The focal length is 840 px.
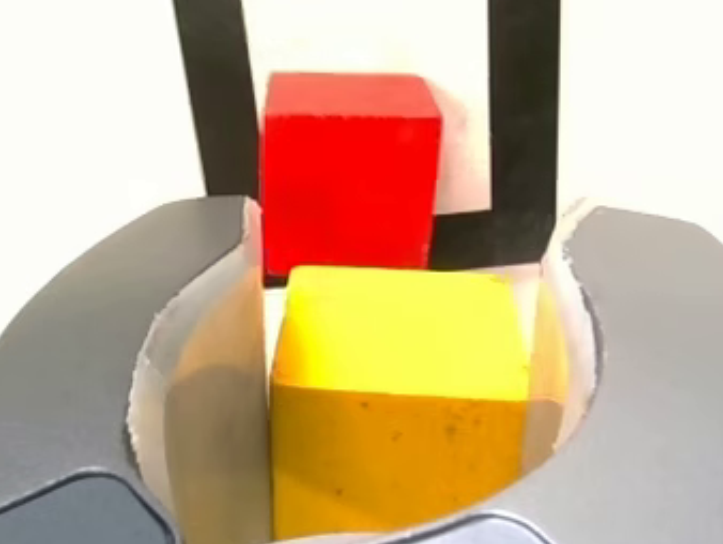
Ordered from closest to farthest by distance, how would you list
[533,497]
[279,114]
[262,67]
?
1. [533,497]
2. [279,114]
3. [262,67]

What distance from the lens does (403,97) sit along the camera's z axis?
0.201 meters

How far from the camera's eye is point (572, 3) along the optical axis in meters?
0.217

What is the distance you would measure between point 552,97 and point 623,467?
0.175 m

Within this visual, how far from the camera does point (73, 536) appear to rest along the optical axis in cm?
6.6

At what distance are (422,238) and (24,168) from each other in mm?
114

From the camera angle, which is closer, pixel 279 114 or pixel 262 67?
pixel 279 114

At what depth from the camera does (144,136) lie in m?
0.225

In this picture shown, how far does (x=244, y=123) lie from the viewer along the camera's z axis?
225 millimetres

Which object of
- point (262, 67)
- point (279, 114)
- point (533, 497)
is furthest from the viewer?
point (262, 67)

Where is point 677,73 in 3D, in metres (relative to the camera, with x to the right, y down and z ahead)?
(0.081, -0.051, 0.227)

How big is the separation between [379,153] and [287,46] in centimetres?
4.8

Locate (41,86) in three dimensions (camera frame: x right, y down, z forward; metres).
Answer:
(-0.086, -0.050, 0.217)

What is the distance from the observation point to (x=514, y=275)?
25.1 centimetres

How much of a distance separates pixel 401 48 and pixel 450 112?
0.87 inches

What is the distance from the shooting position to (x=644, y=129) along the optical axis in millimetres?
233

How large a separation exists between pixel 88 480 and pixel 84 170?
0.174 m

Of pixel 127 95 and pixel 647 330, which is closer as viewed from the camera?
pixel 647 330

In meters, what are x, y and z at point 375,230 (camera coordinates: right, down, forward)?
(0.003, -0.010, 0.199)

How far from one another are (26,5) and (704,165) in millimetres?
186

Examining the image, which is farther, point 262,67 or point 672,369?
point 262,67

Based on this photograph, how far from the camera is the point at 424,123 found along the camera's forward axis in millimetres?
187

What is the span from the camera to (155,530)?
0.219 ft
